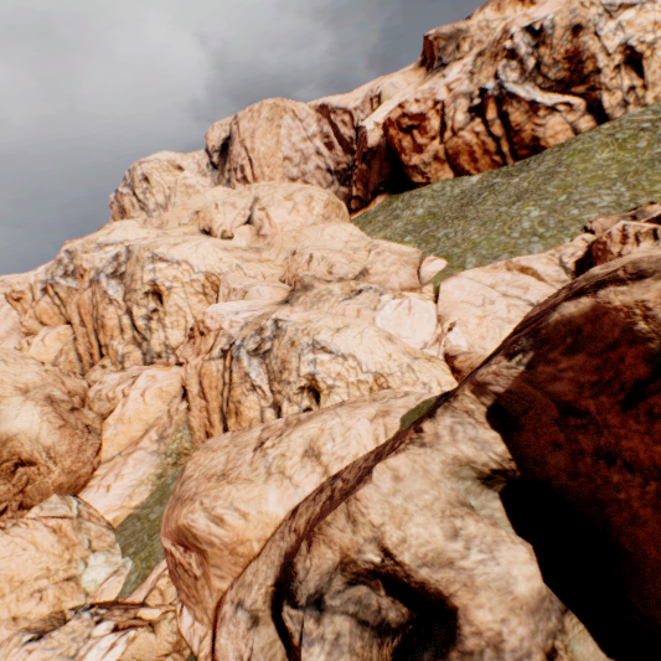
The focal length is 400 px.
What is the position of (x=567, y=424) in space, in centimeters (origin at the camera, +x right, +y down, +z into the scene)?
(193, 78, 331)

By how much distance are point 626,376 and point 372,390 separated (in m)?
20.1

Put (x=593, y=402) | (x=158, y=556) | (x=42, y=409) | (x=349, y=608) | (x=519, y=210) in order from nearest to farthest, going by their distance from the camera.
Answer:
(x=593, y=402) → (x=349, y=608) → (x=158, y=556) → (x=42, y=409) → (x=519, y=210)

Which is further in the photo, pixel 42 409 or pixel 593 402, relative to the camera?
pixel 42 409

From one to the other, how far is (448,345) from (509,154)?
34665 millimetres

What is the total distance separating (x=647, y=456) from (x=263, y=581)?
4287mm

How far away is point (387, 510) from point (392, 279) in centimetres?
3275

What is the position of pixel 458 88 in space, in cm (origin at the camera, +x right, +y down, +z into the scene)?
(1552, -2957, 5099)

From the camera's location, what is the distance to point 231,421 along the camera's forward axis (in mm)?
24027

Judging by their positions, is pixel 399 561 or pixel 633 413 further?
pixel 399 561

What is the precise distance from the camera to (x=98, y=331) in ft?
142

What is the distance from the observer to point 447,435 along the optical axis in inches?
153

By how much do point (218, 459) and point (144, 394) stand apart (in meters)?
25.8

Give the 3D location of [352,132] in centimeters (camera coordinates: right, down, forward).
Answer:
(399, -3726, 7698)

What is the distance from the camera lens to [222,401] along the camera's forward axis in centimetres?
2470

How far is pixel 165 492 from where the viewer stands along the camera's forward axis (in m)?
24.7

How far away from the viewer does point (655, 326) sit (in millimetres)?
2534

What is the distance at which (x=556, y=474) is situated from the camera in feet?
10.8

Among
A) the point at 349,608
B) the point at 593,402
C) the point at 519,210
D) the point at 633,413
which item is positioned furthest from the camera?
the point at 519,210

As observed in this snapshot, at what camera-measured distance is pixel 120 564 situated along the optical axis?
65.1ft

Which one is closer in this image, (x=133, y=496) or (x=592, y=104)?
(x=133, y=496)

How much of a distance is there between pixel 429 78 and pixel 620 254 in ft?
179

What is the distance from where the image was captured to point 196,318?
29.5 m
